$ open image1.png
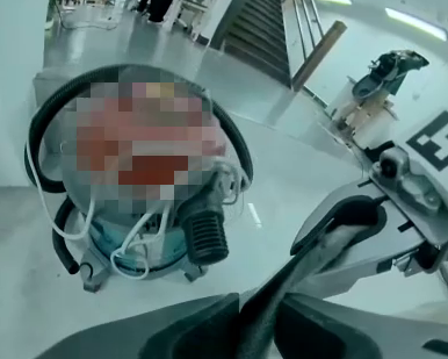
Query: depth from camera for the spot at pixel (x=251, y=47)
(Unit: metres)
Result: 2.26 meters.
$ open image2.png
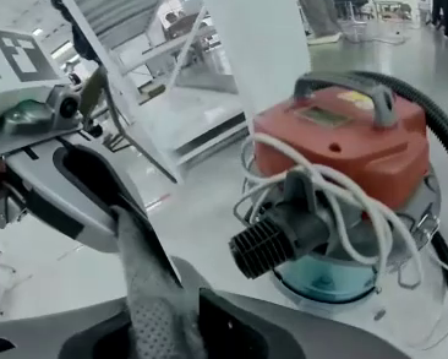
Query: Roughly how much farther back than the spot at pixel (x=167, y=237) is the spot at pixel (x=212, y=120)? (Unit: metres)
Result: 0.24 meters.
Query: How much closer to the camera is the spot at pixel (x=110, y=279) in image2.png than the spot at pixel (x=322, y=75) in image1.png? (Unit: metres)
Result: 2.79 meters.
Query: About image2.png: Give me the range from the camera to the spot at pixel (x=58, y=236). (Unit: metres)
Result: 0.92 meters.
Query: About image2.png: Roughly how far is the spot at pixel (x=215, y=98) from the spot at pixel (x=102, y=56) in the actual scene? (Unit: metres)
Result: 0.81 meters.
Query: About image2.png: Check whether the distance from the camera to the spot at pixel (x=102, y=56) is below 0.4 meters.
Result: No.
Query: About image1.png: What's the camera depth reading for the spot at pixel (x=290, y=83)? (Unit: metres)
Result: 2.58 meters.
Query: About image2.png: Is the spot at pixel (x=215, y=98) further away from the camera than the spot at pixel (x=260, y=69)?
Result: Yes.
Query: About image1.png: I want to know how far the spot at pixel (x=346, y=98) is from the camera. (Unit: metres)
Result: 2.37 meters.
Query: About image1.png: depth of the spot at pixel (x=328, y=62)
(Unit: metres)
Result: 3.22 meters.
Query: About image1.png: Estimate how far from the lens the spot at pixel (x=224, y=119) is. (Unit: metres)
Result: 0.44 meters.
